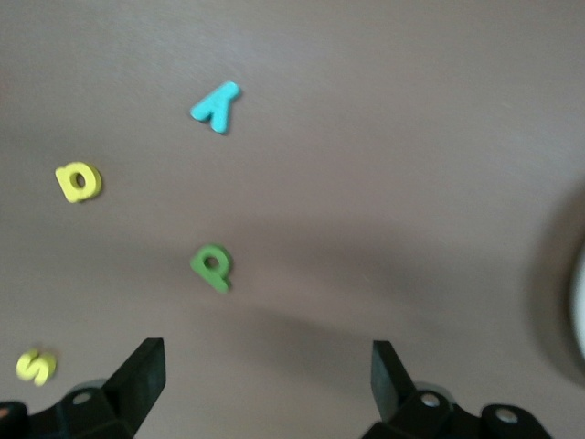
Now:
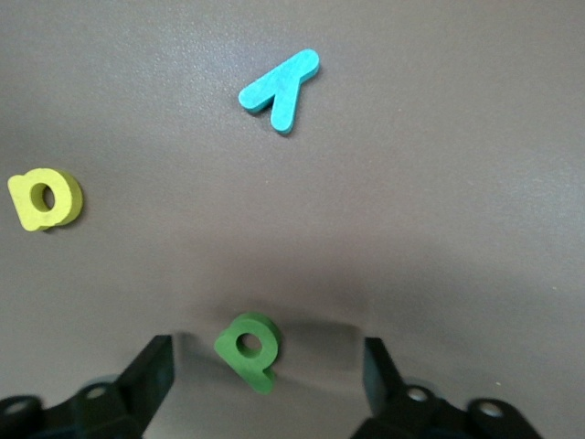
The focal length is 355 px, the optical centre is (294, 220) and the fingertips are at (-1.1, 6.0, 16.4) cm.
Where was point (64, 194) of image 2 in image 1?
[90, 178]
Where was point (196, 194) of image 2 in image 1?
[172, 173]
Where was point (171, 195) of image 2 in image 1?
[156, 175]
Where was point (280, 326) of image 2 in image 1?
[229, 250]
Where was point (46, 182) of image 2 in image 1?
[79, 171]
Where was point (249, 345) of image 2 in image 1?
[211, 263]
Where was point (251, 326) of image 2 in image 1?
[212, 251]
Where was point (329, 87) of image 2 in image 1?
[247, 103]
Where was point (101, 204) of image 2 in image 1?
[113, 183]
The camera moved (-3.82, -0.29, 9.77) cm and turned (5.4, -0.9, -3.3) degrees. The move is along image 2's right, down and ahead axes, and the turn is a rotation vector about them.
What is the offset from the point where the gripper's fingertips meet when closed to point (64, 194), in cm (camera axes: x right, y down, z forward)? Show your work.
In image 1: (90, 178)
Lens distortion: small
With the camera's turn undone = (90, 178) rotated by (-5.4, 0.9, 3.3) degrees = (101, 201)
Parallax in x = 101 − 64 = 37 px
Pixels from centre = 101 − 294 = -193 px
Depth = (focal length × move right − pixels from centre × move ahead) ÷ parallax = (355 × (-3.82) − (-193) × 9.77) ÷ 37 = (-1356.1 − (-1885.61)) ÷ 37 = 529.51 ÷ 37 = 14.3 cm
Right of the camera = (x − centre x) × depth ÷ focal length = (64 − 294) × 14.3 ÷ 355 = -9.3 cm
Down from the camera = (y − centre y) × depth ÷ focal length = (194 − 220) × 14.3 ÷ 355 = -1.0 cm
Offset = (right, down, depth) − fingertips = (-9.3, -1.0, 14.3) − (-1.1, 6.0, 16.4) = (-8.2, -7.0, -2.1) cm
Between the fingers? no
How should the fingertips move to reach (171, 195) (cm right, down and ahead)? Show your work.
In image 1: (156, 175)
Lens distortion: small
With the camera's turn undone = (156, 175) rotated by (-5.4, 0.9, 3.3) degrees = (165, 201)
Parallax in x = 165 − 171 = -6 px, too small to triangulate
Estimated depth ≈ 15.2 cm
Right of the camera = (x − centre x) × depth ÷ focal length = (171 − 294) × 15.2 ÷ 355 = -5.3 cm
Down from the camera = (y − centre y) × depth ÷ focal length = (195 − 220) × 15.2 ÷ 355 = -1.1 cm
Offset = (right, down, depth) − fingertips = (-5.3, -1.1, 15.2) − (-1.1, 6.0, 16.4) = (-4.2, -7.1, -1.2) cm
Between the fingers? no
